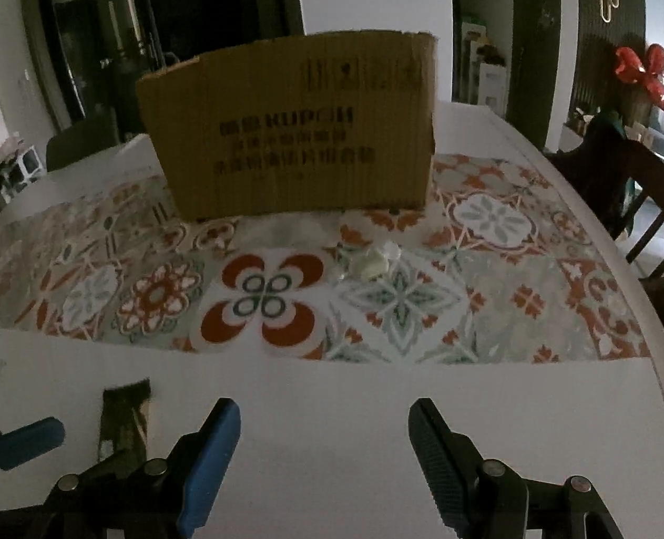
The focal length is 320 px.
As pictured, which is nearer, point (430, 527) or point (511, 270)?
point (430, 527)

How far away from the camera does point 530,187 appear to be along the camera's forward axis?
0.303 m

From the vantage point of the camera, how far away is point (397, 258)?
22.1cm

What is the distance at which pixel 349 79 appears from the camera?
0.197 meters

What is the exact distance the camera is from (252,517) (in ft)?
0.368

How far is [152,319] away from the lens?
0.208m

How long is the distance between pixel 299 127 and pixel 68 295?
266 mm

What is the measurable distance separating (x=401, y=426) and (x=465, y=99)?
3758mm

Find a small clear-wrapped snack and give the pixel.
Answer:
(373, 261)

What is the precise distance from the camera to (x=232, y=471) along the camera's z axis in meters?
0.129

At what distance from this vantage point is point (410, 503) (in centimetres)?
11.3

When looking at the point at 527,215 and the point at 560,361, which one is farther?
the point at 527,215

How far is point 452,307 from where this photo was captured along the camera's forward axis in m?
0.193

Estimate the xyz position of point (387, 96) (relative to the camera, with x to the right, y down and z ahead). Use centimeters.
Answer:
(3.9, -12.3, 20.4)

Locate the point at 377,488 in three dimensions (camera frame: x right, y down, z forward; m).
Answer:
(0.021, 0.097, 0.120)

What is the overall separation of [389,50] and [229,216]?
19.8cm

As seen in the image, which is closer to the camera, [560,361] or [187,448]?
[187,448]

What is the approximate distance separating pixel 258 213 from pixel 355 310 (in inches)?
5.54
